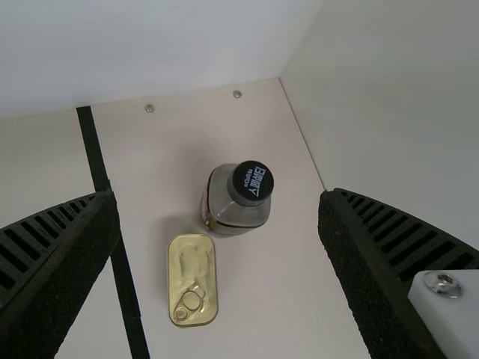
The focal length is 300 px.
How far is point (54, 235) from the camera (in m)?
0.09
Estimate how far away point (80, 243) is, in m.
0.09
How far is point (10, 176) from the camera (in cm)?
36.3
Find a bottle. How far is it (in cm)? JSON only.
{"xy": [236, 194], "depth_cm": 25.5}
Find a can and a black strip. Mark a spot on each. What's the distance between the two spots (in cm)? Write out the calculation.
Can: at (191, 261), depth ≈ 33.7 cm
Black strip: at (123, 280), depth ≈ 35.7 cm
Gap across the image ≈ 9.2 cm
Depth gap = 35.7 - 33.7 = 2.0 cm
Straight-line distance = √(gap across the image² + depth gap²) = √(9.2² + 2.0²) = 9.4 cm
